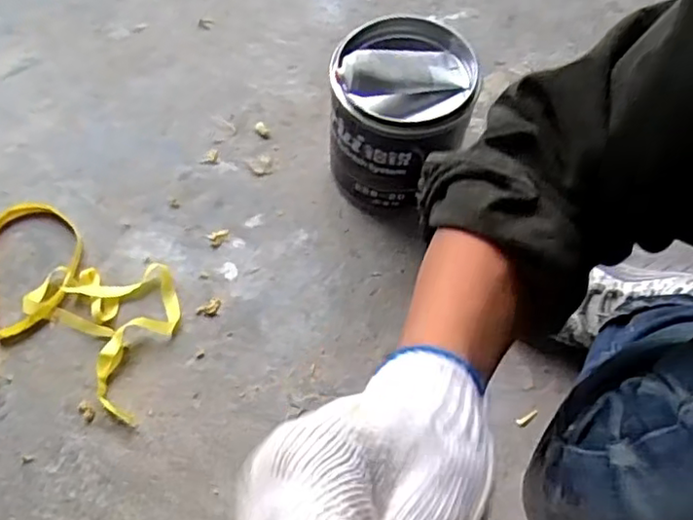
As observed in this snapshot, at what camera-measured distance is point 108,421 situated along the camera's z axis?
656mm

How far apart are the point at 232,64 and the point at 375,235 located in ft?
1.101

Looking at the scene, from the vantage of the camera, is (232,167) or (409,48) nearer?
(409,48)

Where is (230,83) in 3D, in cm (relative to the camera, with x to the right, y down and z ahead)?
(-15.7, -23.7, 88.1)

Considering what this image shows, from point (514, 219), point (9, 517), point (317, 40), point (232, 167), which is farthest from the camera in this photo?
point (317, 40)

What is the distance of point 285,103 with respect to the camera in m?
0.854

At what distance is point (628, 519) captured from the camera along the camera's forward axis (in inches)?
11.56

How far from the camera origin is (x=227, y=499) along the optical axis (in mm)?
615

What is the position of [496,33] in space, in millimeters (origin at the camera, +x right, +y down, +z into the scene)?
(205, -311, 920)

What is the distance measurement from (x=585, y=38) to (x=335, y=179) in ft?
1.450

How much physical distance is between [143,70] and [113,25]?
0.100 m

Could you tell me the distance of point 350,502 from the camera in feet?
0.602

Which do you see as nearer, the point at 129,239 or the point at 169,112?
the point at 129,239

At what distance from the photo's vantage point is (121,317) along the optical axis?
0.700 metres

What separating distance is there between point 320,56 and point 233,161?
22.4 centimetres

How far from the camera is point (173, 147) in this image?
0.807m

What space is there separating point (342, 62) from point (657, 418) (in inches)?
18.26

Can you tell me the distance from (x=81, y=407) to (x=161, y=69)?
0.471 meters

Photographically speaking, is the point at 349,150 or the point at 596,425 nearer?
the point at 596,425

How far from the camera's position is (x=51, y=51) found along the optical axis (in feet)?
2.907

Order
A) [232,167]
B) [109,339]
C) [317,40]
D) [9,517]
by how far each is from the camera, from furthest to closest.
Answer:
[317,40], [232,167], [109,339], [9,517]

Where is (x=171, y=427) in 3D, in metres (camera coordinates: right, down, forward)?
(-0.177, 0.169, 0.649)

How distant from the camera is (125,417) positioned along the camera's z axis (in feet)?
2.167
